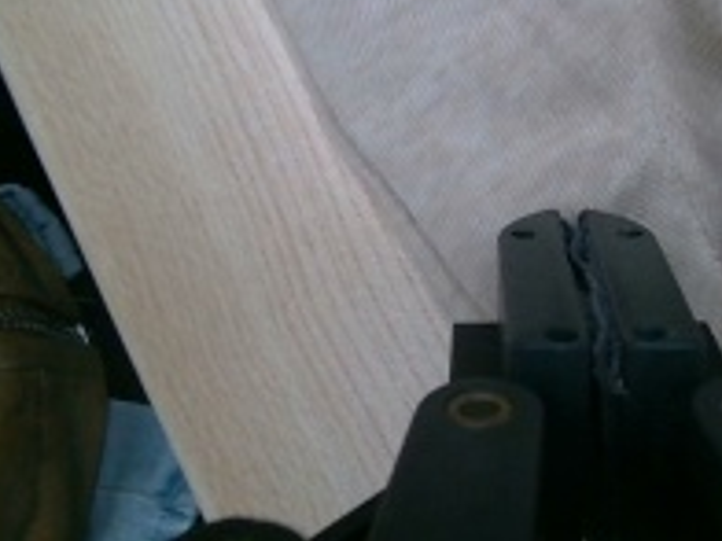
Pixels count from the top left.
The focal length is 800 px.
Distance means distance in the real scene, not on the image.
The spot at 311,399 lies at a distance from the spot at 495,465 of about 75 mm.
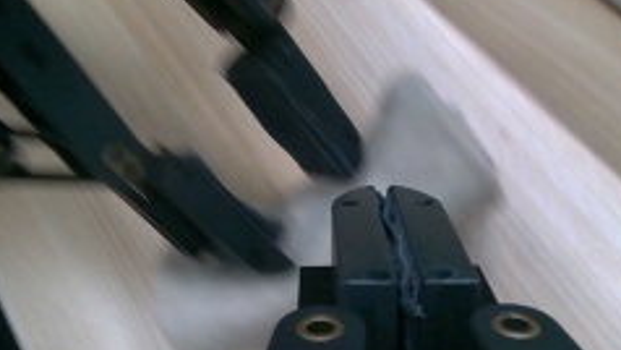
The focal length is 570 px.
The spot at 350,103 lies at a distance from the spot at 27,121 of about 112 mm.
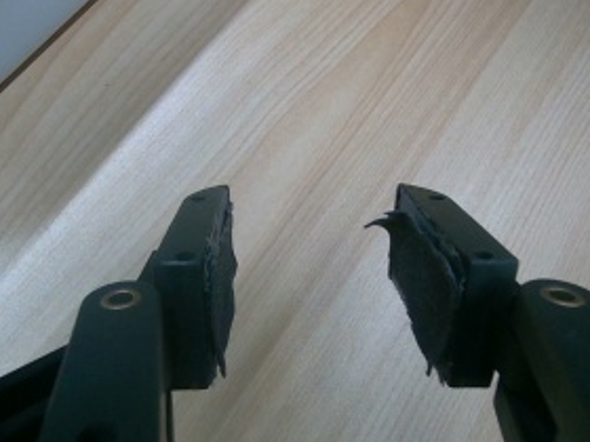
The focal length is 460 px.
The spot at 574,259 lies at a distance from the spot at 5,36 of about 213 mm.
